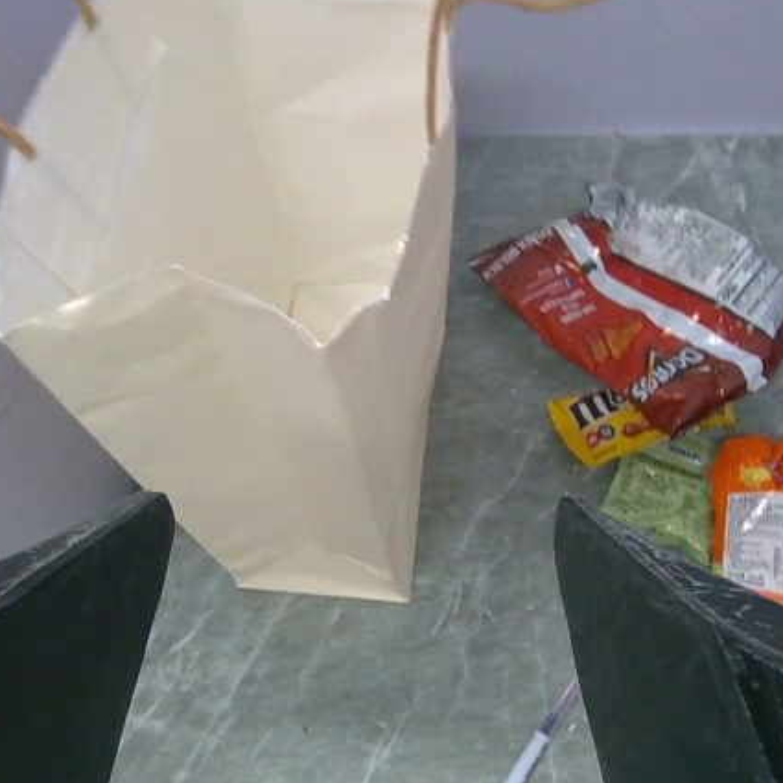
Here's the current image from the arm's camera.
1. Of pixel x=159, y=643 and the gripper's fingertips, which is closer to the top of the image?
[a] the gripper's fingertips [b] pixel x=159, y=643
a
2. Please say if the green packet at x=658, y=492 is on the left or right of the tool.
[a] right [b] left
a
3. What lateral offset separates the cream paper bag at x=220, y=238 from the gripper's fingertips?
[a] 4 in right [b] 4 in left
b
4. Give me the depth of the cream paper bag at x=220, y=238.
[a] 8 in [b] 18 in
b
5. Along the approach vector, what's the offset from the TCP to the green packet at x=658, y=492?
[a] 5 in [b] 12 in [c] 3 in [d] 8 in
d
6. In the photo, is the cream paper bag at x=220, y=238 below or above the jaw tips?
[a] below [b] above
b
